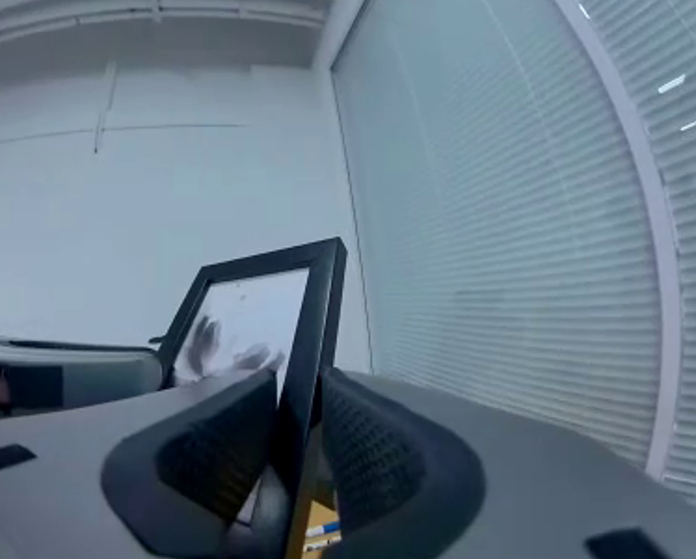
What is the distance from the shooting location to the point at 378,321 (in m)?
1.394

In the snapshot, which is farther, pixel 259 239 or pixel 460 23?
pixel 259 239

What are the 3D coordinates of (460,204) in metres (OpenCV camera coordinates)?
(0.352, -0.221, 0.837)

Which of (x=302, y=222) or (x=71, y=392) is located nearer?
(x=71, y=392)

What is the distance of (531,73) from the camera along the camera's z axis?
523mm

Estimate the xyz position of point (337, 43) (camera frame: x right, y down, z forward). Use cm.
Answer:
(-0.6, -136.3, 130.1)

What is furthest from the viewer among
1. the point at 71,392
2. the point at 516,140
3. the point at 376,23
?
the point at 376,23

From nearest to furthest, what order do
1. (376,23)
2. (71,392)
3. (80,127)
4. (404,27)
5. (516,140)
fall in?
1. (71,392)
2. (516,140)
3. (404,27)
4. (376,23)
5. (80,127)

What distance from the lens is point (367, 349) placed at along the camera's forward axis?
4.952 feet

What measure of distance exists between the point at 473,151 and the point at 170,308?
5.143 ft

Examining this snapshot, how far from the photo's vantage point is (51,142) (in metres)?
1.044

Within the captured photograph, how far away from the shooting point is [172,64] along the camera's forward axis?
1.340 meters

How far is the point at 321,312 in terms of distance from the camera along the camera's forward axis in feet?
0.437

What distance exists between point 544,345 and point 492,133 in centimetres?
55.3

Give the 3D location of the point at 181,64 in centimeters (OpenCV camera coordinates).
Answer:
(-112.2, -148.1, 136.6)

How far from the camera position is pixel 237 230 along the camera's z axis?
1.497 meters

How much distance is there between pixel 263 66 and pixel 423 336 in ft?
6.549

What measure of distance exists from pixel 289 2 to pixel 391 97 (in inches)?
43.36

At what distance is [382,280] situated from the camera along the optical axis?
132.4 cm

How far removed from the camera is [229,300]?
15.3 centimetres

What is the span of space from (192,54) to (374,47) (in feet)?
4.544

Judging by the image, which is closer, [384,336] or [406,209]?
[406,209]

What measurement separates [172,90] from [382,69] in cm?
139.8
